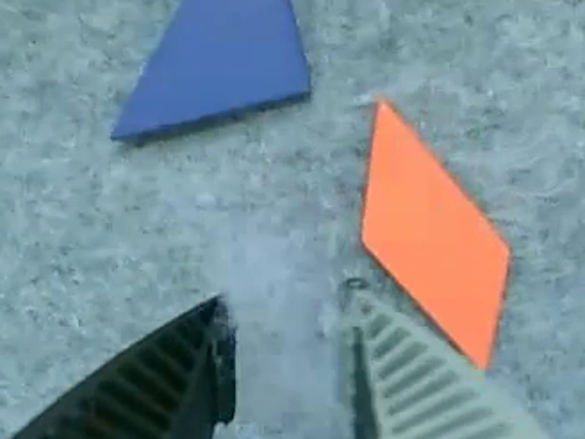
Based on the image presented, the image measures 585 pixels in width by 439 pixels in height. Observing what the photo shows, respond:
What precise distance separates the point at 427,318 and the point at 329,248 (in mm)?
30

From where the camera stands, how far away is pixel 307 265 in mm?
198

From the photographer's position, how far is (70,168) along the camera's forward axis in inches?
7.50

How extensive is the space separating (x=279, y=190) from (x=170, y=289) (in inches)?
1.51

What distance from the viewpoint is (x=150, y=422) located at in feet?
0.332

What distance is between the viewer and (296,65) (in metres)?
0.171

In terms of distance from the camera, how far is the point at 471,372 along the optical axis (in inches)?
4.15

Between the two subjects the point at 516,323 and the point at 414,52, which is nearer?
the point at 414,52

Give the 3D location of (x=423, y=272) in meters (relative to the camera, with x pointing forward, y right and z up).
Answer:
(0.188, 0.030, -0.012)

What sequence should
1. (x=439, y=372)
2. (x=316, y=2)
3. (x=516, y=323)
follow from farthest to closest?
(x=516, y=323)
(x=316, y=2)
(x=439, y=372)

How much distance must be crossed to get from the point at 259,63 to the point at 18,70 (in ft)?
0.185

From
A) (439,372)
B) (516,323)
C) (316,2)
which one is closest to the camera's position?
(439,372)

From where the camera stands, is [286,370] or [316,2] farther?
[286,370]

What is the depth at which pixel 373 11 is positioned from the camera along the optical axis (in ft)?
0.572

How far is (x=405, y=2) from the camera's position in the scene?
17.4 cm

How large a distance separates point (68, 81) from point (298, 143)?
5.5cm

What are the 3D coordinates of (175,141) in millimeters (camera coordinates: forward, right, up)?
(187, -27, 18)

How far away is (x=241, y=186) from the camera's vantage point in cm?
19.1

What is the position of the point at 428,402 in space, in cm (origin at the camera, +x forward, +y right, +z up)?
(10.0, 1.7, -2.2)

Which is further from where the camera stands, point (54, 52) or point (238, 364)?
point (238, 364)

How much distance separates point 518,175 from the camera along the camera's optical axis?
7.40 inches

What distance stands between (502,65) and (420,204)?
0.036 meters
